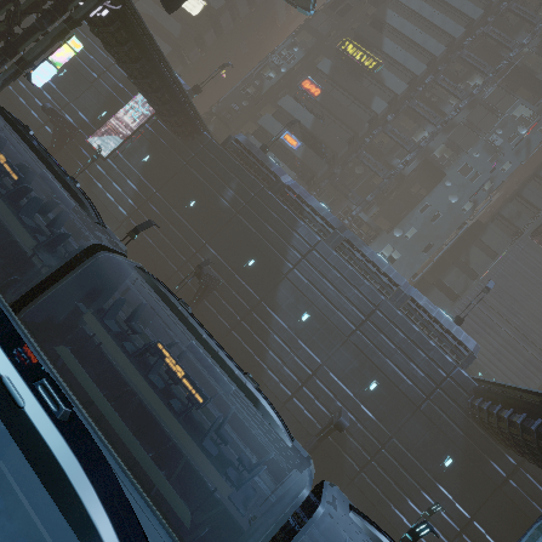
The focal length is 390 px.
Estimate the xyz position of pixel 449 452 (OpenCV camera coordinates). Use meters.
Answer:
(10.87, 10.96, 23.66)

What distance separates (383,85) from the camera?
3924cm

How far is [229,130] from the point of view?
146 feet

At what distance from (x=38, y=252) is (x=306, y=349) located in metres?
18.1

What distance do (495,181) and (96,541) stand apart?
44046 millimetres

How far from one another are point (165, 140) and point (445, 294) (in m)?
30.3

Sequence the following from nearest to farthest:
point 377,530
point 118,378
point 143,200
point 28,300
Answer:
point 377,530, point 28,300, point 118,378, point 143,200

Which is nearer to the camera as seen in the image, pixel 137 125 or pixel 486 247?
pixel 137 125

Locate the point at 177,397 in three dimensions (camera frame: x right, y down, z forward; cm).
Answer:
(-257, 348, 1124)

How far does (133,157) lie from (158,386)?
85.0ft

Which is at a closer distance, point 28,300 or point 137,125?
point 28,300

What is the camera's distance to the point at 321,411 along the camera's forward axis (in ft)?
82.6

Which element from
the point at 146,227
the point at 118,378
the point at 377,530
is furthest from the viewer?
the point at 146,227

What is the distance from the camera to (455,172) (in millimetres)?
39035

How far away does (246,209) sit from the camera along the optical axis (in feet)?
94.0

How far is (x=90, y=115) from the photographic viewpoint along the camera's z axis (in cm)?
3287

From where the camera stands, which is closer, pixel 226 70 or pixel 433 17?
pixel 433 17

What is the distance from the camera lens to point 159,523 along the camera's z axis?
28.8ft

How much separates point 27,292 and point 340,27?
4670 centimetres

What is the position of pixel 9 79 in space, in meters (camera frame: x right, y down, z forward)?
(-12.35, -9.13, 18.59)

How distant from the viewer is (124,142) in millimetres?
31097

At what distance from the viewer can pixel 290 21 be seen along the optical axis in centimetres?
5733

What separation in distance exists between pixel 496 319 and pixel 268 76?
115ft
